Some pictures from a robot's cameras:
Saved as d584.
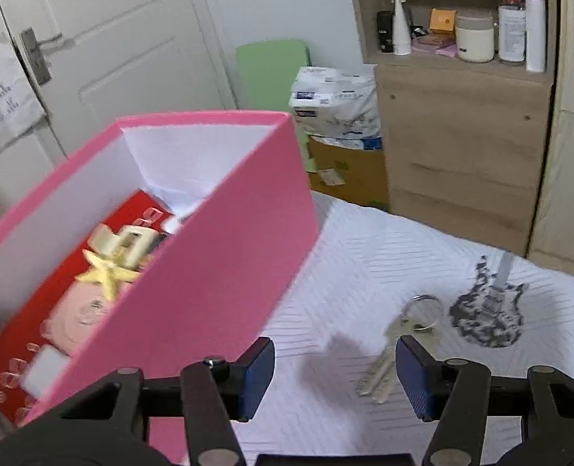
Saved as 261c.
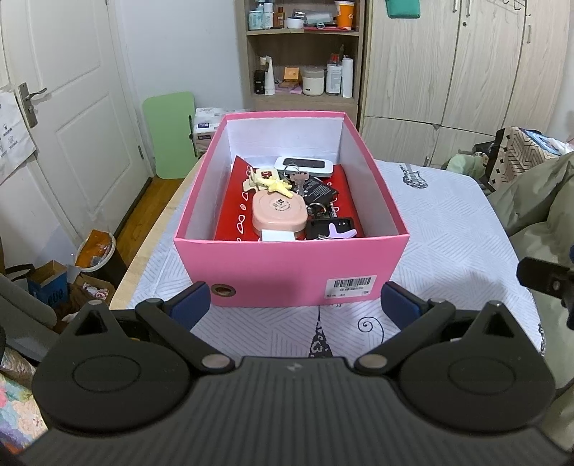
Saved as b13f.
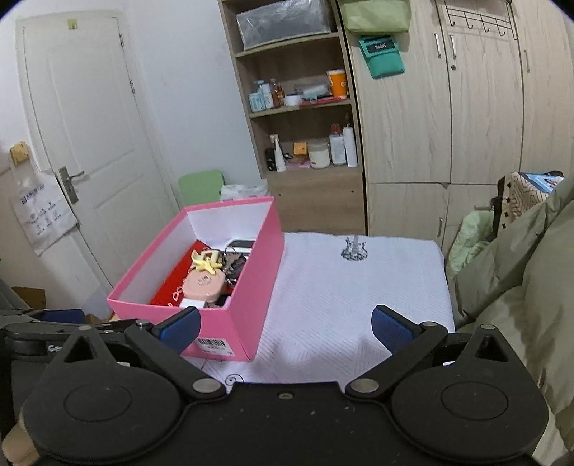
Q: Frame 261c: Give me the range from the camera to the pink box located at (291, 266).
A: About 0.233 m.
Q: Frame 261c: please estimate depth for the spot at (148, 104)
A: Estimated at 1.386 m.
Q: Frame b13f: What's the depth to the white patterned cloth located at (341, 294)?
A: The camera is 0.416 m from the white patterned cloth located at (341, 294).
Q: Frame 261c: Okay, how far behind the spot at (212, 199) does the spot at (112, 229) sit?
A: The spot at (112, 229) is 0.965 m farther back.
